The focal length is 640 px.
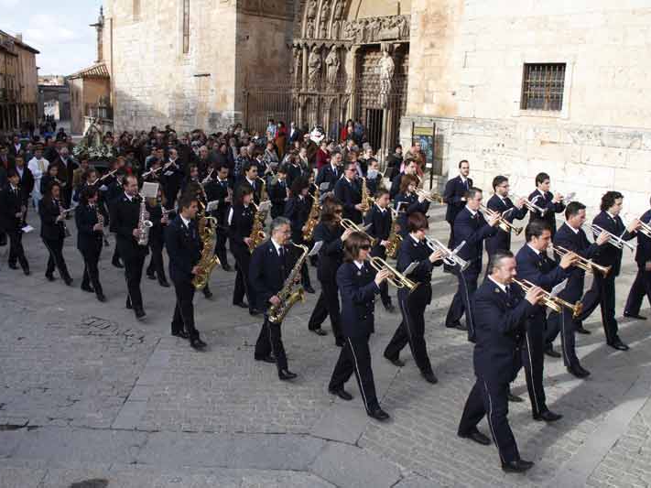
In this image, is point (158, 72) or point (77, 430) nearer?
point (77, 430)

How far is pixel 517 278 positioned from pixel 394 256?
4.55 metres

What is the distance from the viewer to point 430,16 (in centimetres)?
1676

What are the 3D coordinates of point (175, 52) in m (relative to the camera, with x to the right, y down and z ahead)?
(-5.93, -7.55, 25.24)

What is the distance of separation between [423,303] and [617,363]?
2.49 meters

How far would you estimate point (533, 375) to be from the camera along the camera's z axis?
5759 mm

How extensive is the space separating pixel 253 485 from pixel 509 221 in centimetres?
571

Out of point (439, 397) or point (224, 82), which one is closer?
point (439, 397)

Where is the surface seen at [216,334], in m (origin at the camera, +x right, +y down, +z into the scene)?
(-1.34, 1.12, 7.89)

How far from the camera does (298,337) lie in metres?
7.87

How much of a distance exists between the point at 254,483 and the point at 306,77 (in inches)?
727

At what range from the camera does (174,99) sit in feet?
82.5

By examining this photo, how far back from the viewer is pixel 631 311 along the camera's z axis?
839 centimetres

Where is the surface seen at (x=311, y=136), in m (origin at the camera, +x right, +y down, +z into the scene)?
(-0.39, -3.02, 18.01)

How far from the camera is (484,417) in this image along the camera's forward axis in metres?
6.10

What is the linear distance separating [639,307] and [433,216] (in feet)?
21.9

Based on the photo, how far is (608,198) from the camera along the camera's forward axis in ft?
25.2

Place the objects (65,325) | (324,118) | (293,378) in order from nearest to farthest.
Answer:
(293,378) < (65,325) < (324,118)

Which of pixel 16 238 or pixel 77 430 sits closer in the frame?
pixel 77 430

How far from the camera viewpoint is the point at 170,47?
25625mm

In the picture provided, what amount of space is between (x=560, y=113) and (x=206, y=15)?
13.5 metres

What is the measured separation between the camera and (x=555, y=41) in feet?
44.9

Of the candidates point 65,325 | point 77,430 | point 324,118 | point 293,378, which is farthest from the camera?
point 324,118
